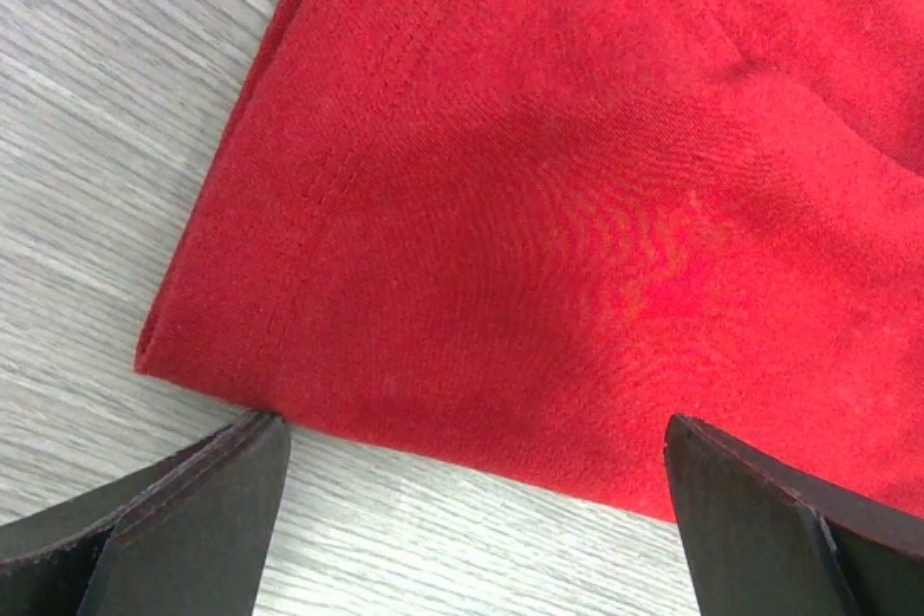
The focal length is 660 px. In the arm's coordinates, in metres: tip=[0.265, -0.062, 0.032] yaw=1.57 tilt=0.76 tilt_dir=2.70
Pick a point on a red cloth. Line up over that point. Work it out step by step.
Red cloth: at (539, 202)
Where the gripper would land: (451, 414)
Error right in the image ≈ 0.022 m
Error up in the image ≈ 0.052 m
Image right, in the arm's axes = (cos(yaw), sin(yaw)) = (cos(1.57), sin(1.57)) = (0.001, 1.000)
Image up, in the arm's axes = (-sin(yaw), cos(yaw)) = (-1.000, 0.001)
Move = error right × image right + error up × image up = 0.022 × (0.001, 1.000) + 0.052 × (-1.000, 0.001) = (-0.052, 0.022) m
Target = tip + move = (0.265, -0.062) + (-0.052, 0.022) = (0.213, -0.040) m
Distance to move = √((-0.052)² + 0.022²) = 0.056 m
Lined up already (within 0.02 m)? 0.056 ≥ 0.02, so no
